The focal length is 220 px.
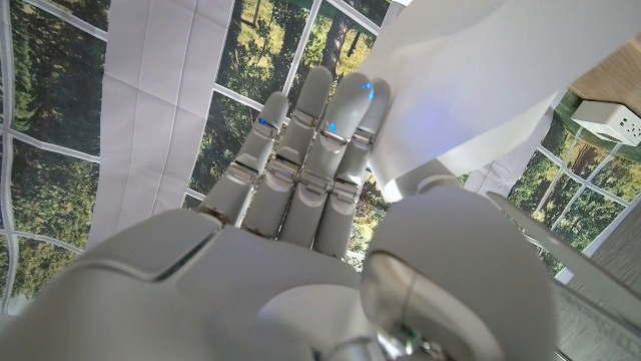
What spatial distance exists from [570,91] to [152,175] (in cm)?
93.8

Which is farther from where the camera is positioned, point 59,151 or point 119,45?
point 59,151

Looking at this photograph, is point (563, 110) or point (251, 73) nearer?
point (251, 73)

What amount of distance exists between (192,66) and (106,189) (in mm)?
284

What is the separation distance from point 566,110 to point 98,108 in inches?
38.90

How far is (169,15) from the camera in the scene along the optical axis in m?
0.339

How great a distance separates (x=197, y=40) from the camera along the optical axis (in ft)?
1.176

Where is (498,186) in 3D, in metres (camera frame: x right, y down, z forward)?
(0.431, -0.006, 0.553)

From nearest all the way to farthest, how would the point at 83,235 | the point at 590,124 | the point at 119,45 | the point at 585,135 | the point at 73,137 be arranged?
the point at 119,45
the point at 73,137
the point at 83,235
the point at 590,124
the point at 585,135

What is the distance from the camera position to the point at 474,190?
537 mm

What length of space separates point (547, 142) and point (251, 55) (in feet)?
2.329

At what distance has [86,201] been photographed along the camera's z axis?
43.5cm

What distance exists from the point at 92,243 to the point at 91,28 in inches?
14.68

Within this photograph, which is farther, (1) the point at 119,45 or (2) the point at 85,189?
(2) the point at 85,189

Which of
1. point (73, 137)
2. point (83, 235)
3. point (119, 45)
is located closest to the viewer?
point (119, 45)

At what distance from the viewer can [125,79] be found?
1.196ft

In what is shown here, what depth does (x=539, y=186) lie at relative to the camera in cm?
59.2

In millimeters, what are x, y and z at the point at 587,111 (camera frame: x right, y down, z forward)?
(615, -166, 522)

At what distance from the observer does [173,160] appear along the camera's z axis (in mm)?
433

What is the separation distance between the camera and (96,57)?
0.347 m

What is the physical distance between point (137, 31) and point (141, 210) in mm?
296

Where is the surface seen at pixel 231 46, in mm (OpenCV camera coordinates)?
(-154, -217, 370)

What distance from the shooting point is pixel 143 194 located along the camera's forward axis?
1.454 feet
